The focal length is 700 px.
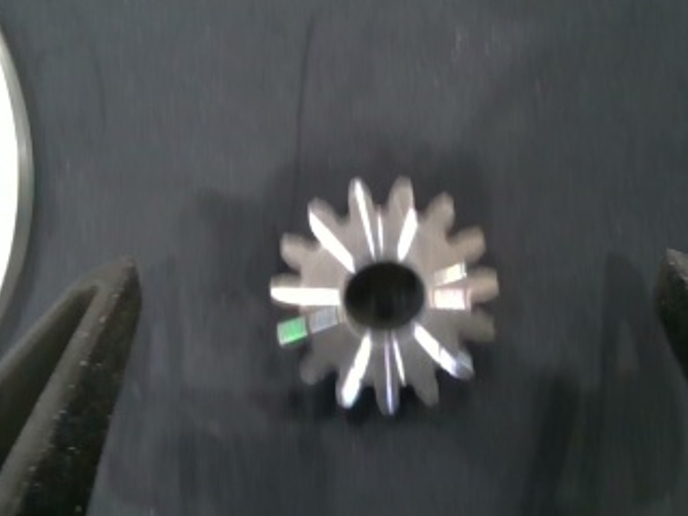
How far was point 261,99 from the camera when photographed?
15.2cm

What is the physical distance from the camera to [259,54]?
152 mm

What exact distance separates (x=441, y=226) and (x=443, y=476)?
6.1 centimetres

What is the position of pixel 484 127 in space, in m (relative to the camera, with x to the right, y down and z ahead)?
(0.030, -0.027, 0.151)

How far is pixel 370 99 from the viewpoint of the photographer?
5.96 inches

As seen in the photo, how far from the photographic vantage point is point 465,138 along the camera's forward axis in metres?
0.15

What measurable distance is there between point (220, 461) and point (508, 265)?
7.9 centimetres

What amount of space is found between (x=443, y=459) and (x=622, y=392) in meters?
0.04

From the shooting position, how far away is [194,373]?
15.7 centimetres

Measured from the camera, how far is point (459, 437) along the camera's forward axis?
0.16m

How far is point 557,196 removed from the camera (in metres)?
0.15

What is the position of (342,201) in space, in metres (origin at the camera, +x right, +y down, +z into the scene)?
(0.000, -0.012, 0.153)

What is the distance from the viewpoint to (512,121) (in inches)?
5.93

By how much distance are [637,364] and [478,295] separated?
0.157 ft

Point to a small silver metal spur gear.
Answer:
[385, 323]
